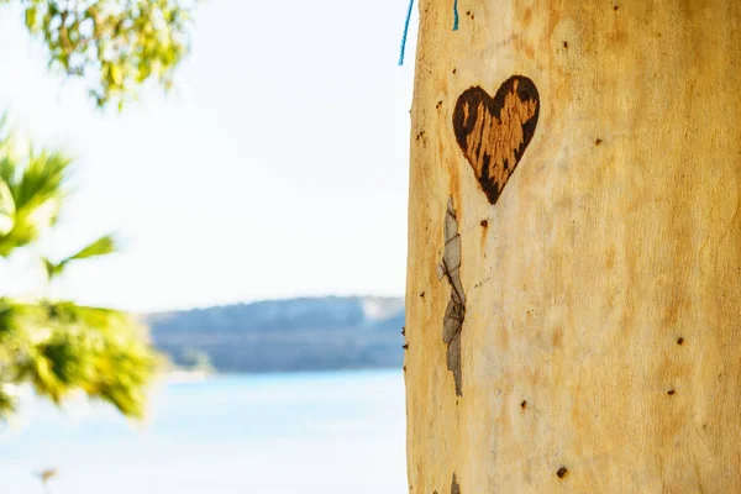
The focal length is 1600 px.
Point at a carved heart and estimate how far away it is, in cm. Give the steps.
Location: (497, 130)
Opposite edges: (487, 198), (513, 75)
Size in the image = √((513 - 487)² + (198 - 75)²) = 126 px
Real size ≈ 12.5 cm
Depth = focal length × real size / size in the image = 1600 × 12.5 / 126 = 158.7 cm
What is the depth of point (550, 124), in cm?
156.2
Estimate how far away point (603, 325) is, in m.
1.518
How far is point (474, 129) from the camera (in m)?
1.618
